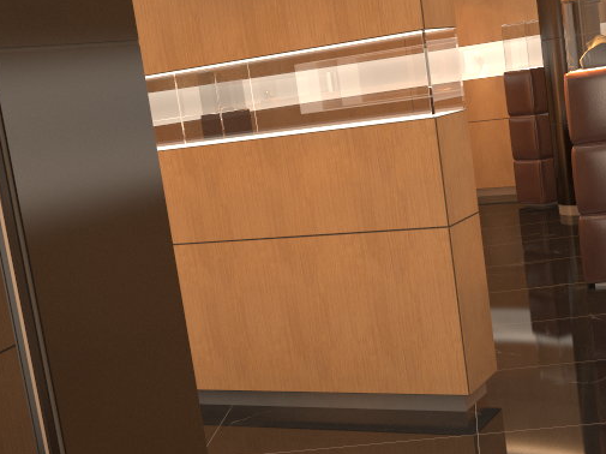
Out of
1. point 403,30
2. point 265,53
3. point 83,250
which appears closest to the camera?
point 83,250

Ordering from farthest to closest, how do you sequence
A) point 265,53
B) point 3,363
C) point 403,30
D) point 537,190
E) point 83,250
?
1. point 537,190
2. point 265,53
3. point 403,30
4. point 83,250
5. point 3,363

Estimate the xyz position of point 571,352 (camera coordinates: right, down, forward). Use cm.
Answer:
(151, 71, 596)

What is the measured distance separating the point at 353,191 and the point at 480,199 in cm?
801

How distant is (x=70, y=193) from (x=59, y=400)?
1.17ft

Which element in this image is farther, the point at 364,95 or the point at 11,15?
the point at 364,95

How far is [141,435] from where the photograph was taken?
198cm

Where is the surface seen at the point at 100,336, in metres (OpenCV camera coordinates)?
(-0.36, 0.20, 1.90)

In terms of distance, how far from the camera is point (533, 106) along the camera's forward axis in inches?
452

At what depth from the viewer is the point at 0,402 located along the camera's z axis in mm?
1696

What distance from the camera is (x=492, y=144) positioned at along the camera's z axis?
13.1 m

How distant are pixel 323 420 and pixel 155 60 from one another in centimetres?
208

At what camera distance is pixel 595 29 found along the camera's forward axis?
718 cm

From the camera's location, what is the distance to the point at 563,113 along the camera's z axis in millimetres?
10632

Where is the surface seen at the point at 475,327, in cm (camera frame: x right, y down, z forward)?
(85, 49, 524)

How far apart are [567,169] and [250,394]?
590cm

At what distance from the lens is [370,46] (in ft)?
16.6

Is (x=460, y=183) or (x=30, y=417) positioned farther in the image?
(x=460, y=183)

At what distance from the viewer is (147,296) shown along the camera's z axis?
79.6 inches

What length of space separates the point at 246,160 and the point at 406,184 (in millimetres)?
895

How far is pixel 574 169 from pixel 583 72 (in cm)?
66

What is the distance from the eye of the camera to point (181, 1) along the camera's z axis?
5.50 m

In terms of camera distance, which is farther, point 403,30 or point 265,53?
point 265,53
